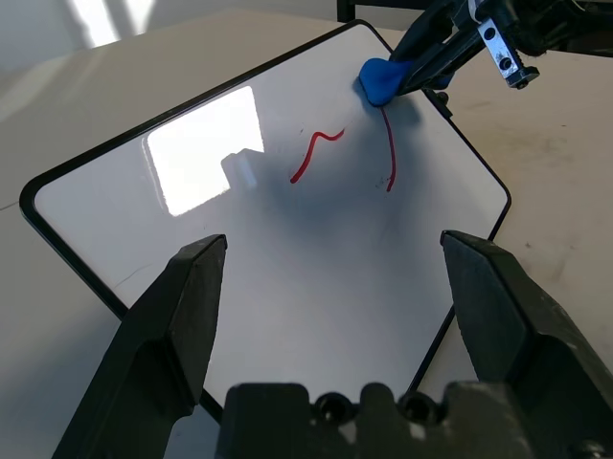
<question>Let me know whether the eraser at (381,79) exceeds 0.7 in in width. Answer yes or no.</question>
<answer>Yes</answer>
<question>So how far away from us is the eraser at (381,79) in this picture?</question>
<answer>~29.0 cm</answer>
